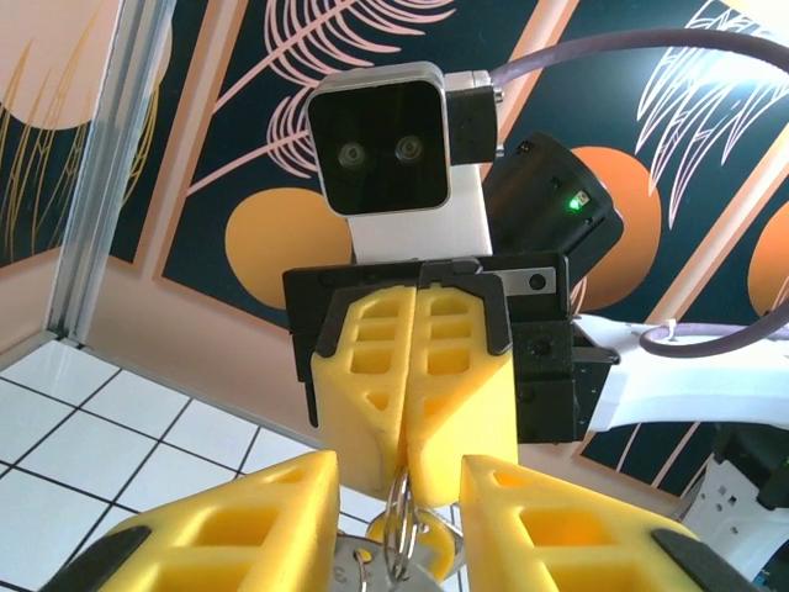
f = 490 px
Where does the white casing at (744,530) sit laterally compared with the fingertips? Give it in meters. right by 0.276 m
How much up-down offset separates the white casing at (744,530) from the TCP's approach line in the tool frame? Give it in meters. down by 0.263 m
Is the white casing at (744,530) beyond where the jaws end up after a 0.1 m advance along their pointing direction? yes
